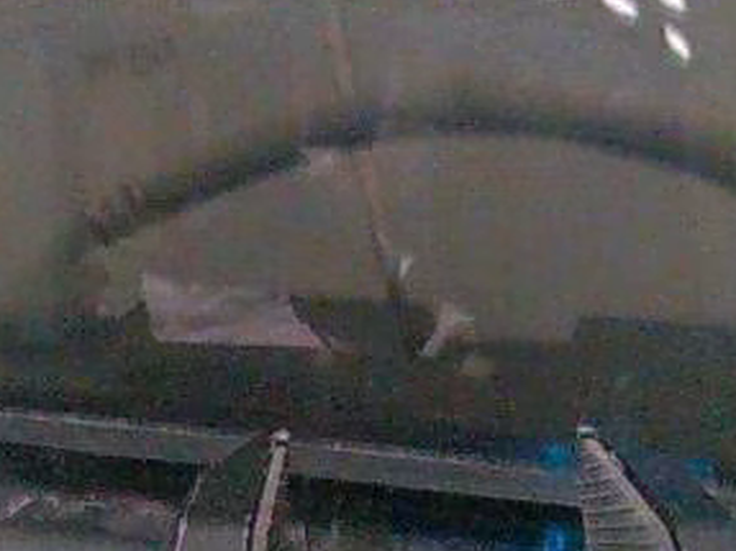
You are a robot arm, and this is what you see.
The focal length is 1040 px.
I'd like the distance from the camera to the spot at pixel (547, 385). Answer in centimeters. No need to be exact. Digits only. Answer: 25
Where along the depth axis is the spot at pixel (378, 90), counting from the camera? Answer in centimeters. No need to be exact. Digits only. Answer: 24
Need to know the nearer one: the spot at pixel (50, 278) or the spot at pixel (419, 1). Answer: spot at pixel (419, 1)
